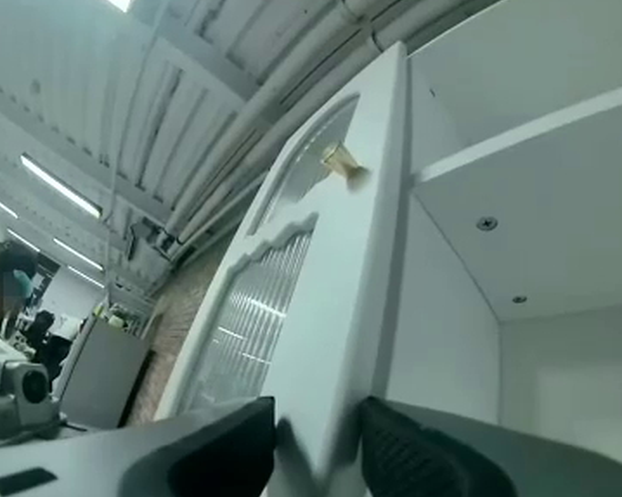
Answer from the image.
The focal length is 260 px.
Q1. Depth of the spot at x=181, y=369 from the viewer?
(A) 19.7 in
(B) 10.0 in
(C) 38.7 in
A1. (B) 10.0 in

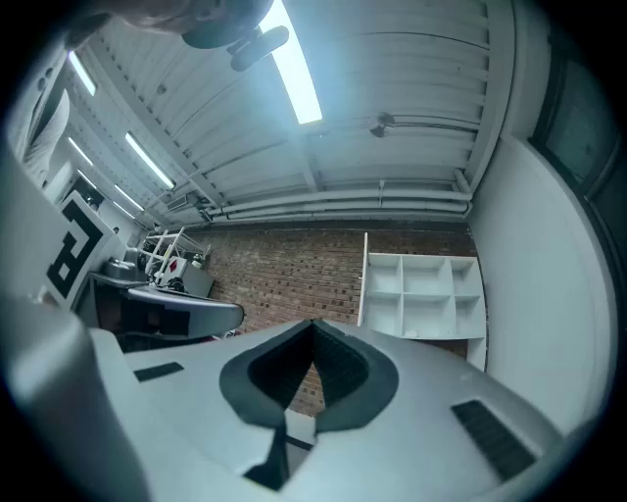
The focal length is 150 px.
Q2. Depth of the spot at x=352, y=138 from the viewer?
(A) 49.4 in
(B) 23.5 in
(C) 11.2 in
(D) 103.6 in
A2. (A) 49.4 in

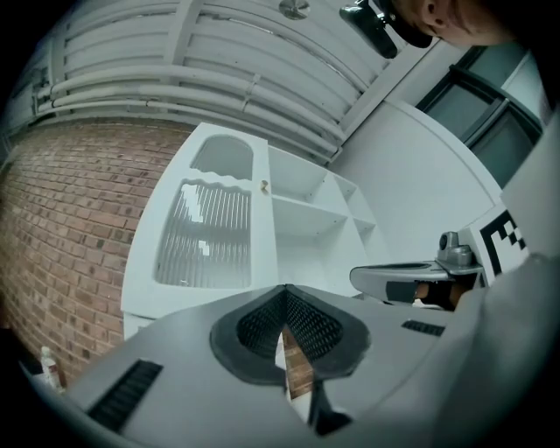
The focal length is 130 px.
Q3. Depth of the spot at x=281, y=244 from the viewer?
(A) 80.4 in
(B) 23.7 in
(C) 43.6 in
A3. (B) 23.7 in

